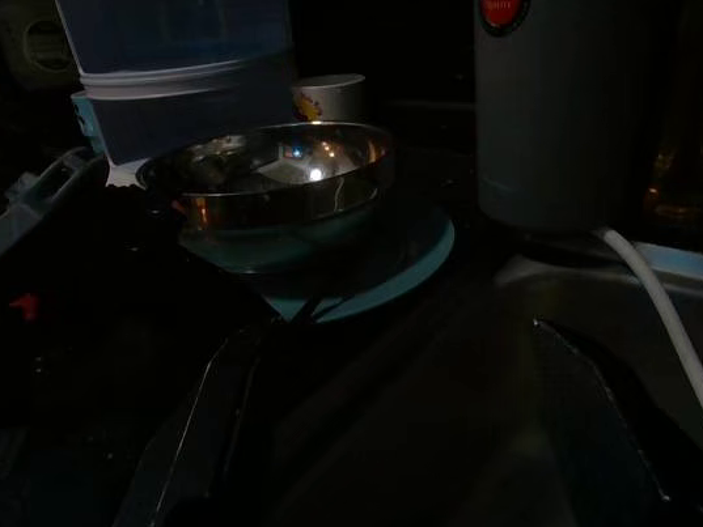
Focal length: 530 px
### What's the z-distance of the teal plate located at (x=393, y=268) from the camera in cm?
32.8cm.

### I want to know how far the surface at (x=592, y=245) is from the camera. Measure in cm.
37.5cm.

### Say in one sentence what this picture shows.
A dimly lit counter holds a shiny metal bowl on a teal plate, with other containers around it and two dark gripper fingers in the foreground.

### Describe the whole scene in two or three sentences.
The scene is very dark, with a reflective metal bowl sitting on a teal plate near the middle. Behind it are a stacked bluish container and a pale cup with a colourful design, while a large grey cylindrical object and a white tube or cord are on the right. Two dark gripper fingers reach in from the bottom.

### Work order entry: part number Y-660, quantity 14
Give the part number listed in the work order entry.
Y-660

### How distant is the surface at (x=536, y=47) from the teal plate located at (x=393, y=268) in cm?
16.1cm.

